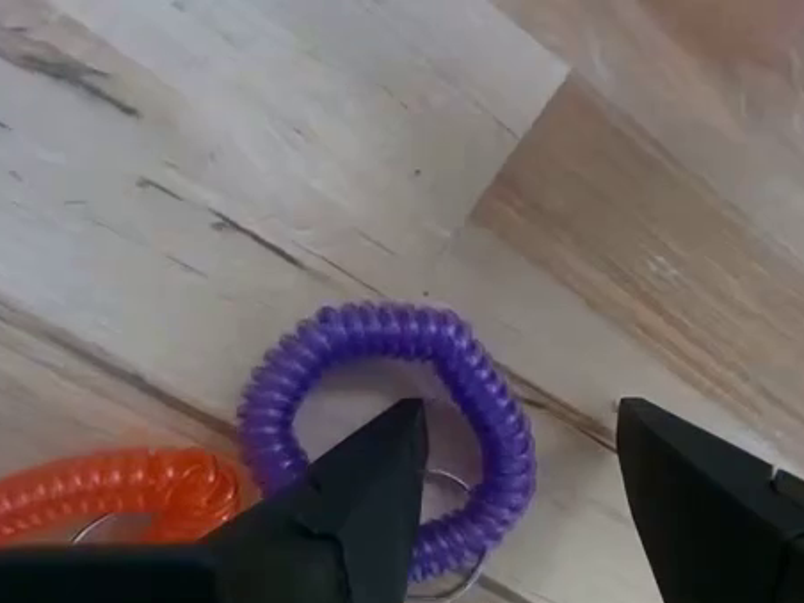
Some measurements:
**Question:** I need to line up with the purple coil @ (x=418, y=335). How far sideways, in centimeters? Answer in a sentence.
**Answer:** Compared with the fingertips, the purple coil @ (x=418, y=335) sits off to the side by 2.0 cm to the left.

